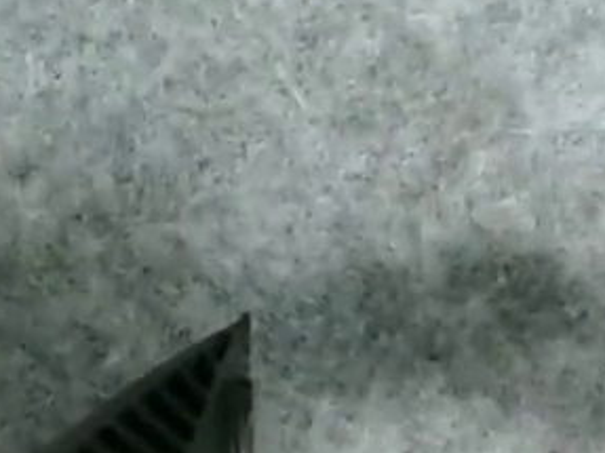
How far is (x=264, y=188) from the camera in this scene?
139 millimetres

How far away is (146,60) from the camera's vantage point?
5.49 inches

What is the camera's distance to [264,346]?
13.8 cm

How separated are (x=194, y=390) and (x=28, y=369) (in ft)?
0.111

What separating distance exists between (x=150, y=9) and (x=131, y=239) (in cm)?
3.4

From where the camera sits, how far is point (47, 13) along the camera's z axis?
140 mm

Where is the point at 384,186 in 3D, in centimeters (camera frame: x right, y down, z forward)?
(1.2, -0.6, 13.9)

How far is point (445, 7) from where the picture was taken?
0.140 m

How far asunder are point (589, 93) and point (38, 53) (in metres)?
0.081

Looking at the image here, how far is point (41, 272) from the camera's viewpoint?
138 millimetres

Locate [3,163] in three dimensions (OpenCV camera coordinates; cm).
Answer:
(-4.4, -0.9, 13.9)

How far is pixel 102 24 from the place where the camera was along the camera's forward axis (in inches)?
5.51

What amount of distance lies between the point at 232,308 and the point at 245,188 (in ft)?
0.058

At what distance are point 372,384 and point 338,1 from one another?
5.6 centimetres

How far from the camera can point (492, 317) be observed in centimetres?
13.8

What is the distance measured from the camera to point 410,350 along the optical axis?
5.43 inches

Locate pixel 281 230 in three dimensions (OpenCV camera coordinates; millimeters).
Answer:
(-3, 1, 138)
